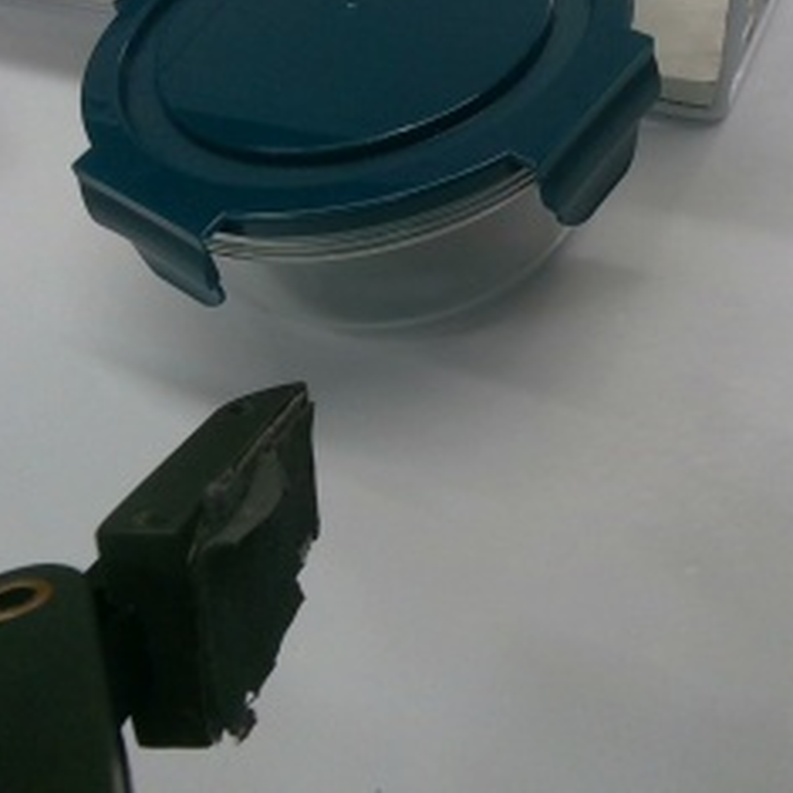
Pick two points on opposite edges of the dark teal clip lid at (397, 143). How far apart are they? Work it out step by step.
Real size ≈ 13.3 cm
Endpoints: (92, 143), (632, 143)
Size in pixels = 632 - 92 = 540 px
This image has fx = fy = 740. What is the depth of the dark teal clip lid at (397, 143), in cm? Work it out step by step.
Distance from the camera = focal length · real size / size in pixels = 740 · 13.3 / 540 = 18.2 cm
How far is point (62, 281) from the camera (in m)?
0.254
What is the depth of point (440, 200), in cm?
15.9
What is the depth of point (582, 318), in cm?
21.7
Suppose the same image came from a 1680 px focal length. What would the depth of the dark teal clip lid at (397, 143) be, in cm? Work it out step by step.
Distance from the camera = focal length · real size / size in pixels = 1680 · 13.3 / 540 = 41.4 cm
